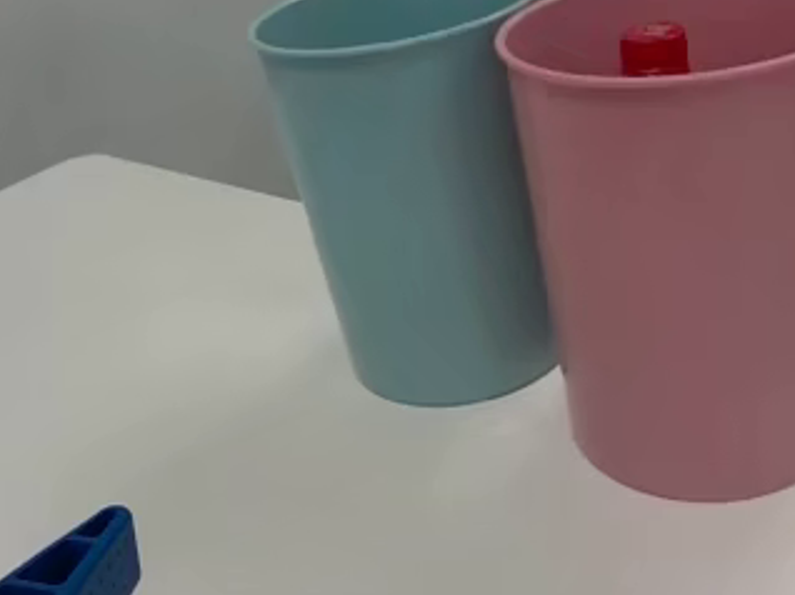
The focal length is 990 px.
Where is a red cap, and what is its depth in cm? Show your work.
Pixel: (646, 48)
Opposite edges: (621, 50), (686, 50)
Span in pixels = 686 - 621 = 65 px
Real span ~ 2.9 cm
Distance from the camera = focal length * real span / span in pixels = 990 * 2.9 / 65 = 44.2 cm
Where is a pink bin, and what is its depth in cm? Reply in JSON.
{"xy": [701, 271], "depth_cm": 41.1}
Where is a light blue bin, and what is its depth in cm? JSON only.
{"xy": [396, 126], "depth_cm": 48.9}
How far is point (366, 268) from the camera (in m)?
0.542
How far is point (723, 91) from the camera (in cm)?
36.9
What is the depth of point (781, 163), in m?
0.388
